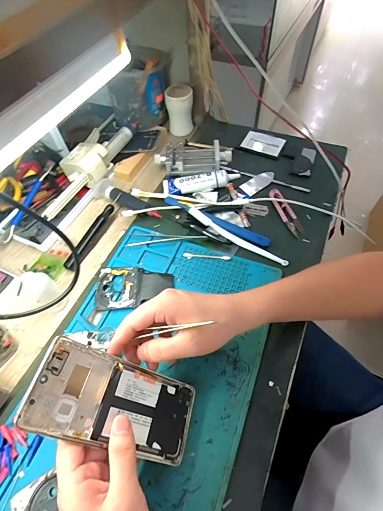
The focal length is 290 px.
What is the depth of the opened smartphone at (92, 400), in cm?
27.3
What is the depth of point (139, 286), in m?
0.407
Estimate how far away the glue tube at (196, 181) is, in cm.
51.0
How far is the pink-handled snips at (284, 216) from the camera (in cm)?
47.3
